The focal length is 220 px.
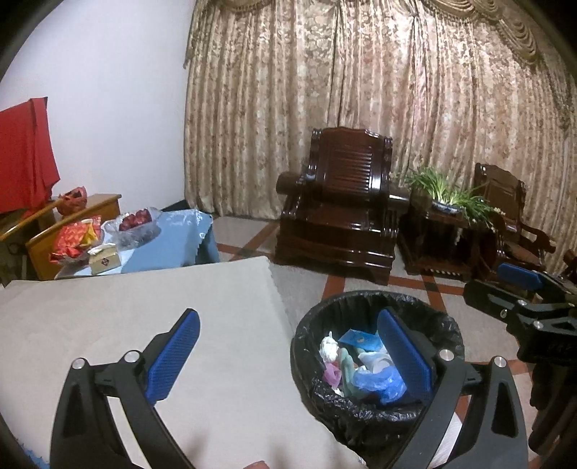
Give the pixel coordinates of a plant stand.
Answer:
(443,223)

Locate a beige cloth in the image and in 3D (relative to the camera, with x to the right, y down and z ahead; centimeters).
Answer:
[144,317], at (-33.2, 16.6, 41.3)

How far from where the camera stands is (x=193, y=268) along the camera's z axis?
0.60 meters

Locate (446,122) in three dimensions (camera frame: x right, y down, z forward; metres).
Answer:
(1.414, -1.104, 1.370)

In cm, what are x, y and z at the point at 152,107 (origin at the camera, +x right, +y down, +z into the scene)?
(-138.6, -140.1, 159.8)

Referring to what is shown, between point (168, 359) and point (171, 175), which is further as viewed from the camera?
point (171, 175)

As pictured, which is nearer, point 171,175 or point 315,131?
point 315,131

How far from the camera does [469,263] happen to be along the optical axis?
1.32 metres

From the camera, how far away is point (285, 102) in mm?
1817

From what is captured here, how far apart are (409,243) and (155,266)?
1.66 metres

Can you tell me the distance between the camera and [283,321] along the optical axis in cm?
45.8

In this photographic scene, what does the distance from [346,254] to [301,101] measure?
4.796 feet

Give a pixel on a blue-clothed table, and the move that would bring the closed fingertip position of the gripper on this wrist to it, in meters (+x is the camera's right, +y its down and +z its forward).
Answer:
(180, 238), offset (-0.420, -0.063, 0.656)

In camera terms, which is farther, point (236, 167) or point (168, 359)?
point (236, 167)

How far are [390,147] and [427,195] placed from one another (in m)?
0.49

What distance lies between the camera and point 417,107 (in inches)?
55.84

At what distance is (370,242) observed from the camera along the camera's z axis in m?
1.30

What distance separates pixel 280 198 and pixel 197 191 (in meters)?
1.03

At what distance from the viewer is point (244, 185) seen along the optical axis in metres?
2.27

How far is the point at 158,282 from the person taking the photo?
0.53 meters

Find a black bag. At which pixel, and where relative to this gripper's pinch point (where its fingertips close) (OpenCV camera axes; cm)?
(306, 346), offset (3.1, 13.7, 21.9)
